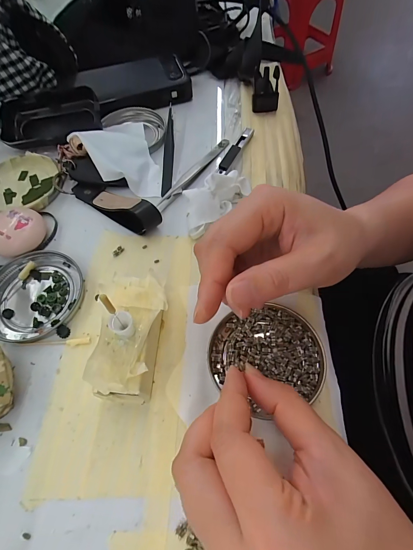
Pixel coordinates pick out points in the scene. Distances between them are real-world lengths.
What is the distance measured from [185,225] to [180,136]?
13.8 cm

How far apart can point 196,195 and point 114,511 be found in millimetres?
232

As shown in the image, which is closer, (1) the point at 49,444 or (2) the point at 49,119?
(1) the point at 49,444

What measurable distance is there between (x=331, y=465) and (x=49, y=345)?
0.655 feet

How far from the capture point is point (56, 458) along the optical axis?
18.5cm

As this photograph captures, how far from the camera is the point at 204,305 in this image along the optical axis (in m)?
0.150

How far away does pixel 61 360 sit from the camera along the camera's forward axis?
8.51 inches

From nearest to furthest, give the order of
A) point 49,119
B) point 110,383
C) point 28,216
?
point 110,383 < point 28,216 < point 49,119

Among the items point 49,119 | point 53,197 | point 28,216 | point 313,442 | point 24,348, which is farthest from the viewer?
point 49,119

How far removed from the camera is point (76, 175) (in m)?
0.286

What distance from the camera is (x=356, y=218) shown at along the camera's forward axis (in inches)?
7.57

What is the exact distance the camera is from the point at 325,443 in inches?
5.29

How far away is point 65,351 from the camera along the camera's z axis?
0.717ft

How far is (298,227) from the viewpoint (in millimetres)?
166

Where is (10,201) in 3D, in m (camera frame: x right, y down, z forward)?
(-0.198, -0.074, 0.293)

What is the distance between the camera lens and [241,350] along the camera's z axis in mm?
209

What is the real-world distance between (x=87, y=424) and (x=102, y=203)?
0.621 feet

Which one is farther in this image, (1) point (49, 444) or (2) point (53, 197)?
(2) point (53, 197)

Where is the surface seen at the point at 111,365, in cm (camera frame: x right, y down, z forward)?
(-5.9, 5.6, 18.1)

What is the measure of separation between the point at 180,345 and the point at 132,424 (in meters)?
0.061

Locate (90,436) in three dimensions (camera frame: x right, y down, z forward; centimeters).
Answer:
(-7.6, 10.6, 19.1)

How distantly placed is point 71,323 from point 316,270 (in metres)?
0.187

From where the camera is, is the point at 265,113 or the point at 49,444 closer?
the point at 49,444
